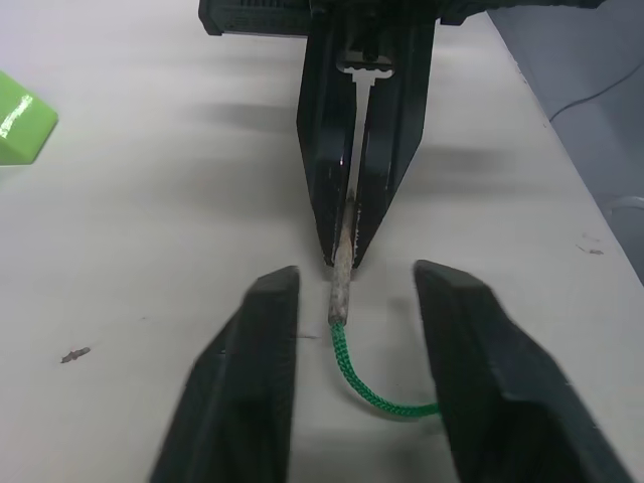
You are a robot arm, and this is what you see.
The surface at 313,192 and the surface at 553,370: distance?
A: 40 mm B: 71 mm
B
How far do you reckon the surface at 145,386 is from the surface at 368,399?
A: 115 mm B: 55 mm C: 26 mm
B
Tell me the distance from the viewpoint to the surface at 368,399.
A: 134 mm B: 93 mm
B
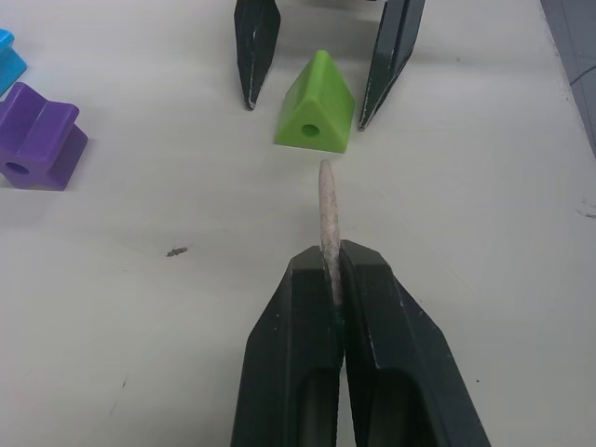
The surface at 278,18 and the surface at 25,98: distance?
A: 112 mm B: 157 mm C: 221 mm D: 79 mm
A
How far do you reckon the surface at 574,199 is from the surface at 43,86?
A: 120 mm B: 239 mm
B
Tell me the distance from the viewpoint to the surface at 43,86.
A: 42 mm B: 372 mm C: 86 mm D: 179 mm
D
